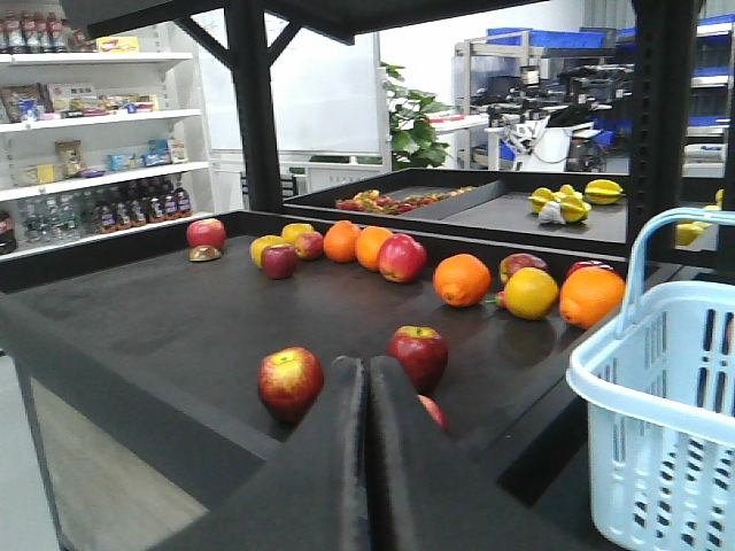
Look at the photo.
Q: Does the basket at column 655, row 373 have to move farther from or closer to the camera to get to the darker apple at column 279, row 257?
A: farther
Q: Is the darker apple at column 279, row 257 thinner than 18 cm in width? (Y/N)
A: Y
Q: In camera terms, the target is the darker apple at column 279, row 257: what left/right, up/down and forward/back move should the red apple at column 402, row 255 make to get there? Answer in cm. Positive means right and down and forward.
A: (-25.1, +0.4, +9.2)
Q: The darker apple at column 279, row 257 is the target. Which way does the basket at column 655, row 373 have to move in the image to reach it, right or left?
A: left
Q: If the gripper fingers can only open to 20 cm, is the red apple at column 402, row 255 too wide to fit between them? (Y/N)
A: N
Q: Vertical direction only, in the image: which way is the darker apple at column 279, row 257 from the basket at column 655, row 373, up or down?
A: up
